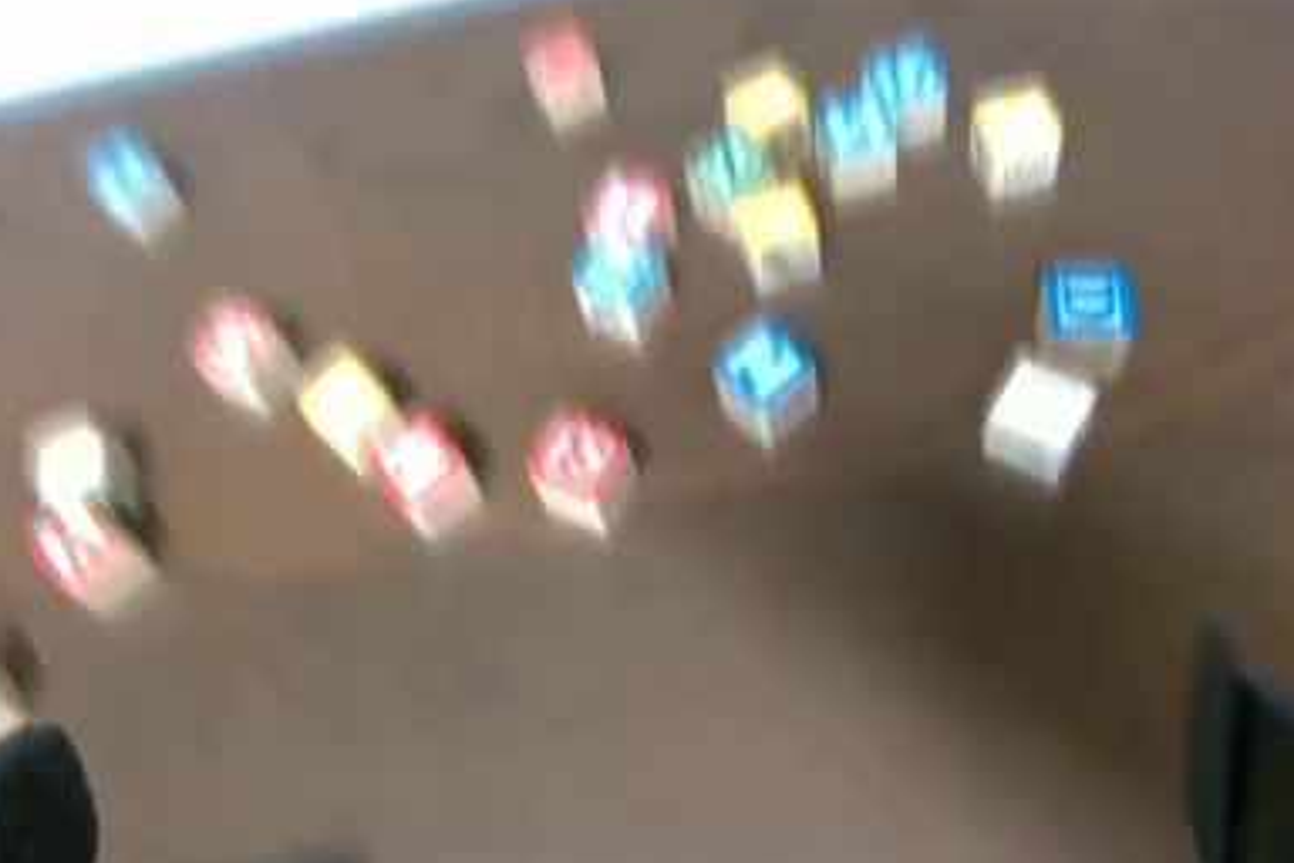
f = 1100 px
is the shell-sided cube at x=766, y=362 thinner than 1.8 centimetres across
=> No
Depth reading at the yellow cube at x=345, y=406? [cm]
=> 46.0 centimetres
